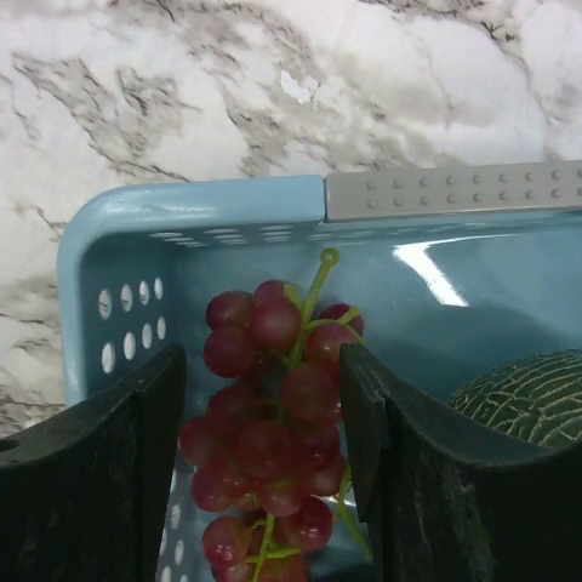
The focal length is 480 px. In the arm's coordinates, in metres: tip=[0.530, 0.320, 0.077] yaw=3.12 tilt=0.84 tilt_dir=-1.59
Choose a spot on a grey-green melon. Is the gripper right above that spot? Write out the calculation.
Grey-green melon: pixel (566, 394)
Where the gripper would land: (263, 342)
Gap right in the image ≈ 0.087 m
Gap up in the image ≈ -0.010 m
Image right, in the arm's axes = (cos(yaw), sin(yaw)) = (cos(3.12), sin(3.12)) = (-1.000, 0.022)
Image up, in the arm's axes = (-sin(yaw), cos(yaw)) = (-0.022, -1.000)
Move = gap right × image right + gap up × image up = 0.087 × (-1.000, 0.022) + (-0.010) × (-0.022, -1.000) = (-0.087, 0.012) m
New position = tip + move = (0.530, 0.320) + (-0.087, 0.012) = (0.443, 0.332) m
Length of the move = √((-0.087)² + 0.012²) = 0.088 m
Lined up (within 0.02 m)? 0.088 ≥ 0.02, so no
